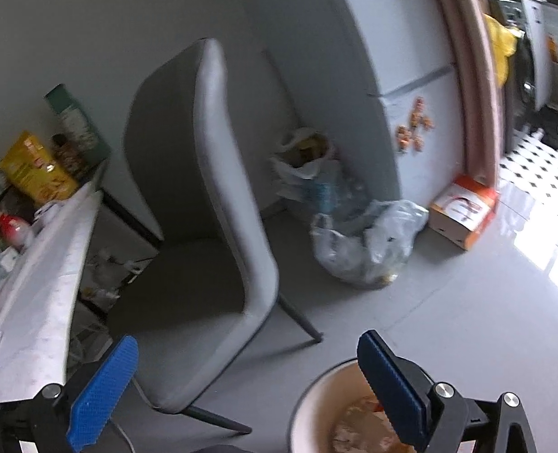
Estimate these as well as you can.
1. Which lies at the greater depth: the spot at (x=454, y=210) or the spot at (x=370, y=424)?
The spot at (x=454, y=210)
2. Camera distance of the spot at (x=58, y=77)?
Approx. 669 millimetres
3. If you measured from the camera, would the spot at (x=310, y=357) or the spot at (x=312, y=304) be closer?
The spot at (x=310, y=357)
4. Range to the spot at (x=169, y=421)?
Approx. 784 millimetres
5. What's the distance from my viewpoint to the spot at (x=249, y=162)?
Approx. 1173 millimetres
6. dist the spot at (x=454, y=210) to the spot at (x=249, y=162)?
Approx. 849 millimetres
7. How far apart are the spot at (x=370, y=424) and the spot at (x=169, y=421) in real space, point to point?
Approx. 753 millimetres
